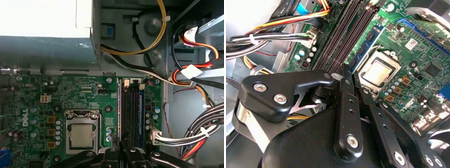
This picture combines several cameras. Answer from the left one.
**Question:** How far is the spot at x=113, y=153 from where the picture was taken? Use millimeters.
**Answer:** 103 mm

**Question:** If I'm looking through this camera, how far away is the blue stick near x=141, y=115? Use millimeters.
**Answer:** 194 mm

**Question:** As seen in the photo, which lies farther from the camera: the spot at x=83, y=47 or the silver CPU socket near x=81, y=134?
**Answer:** The silver CPU socket near x=81, y=134

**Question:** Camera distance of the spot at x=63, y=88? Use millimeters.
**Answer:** 205 mm

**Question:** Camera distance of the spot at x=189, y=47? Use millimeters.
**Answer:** 216 mm

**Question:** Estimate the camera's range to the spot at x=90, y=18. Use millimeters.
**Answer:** 66 mm

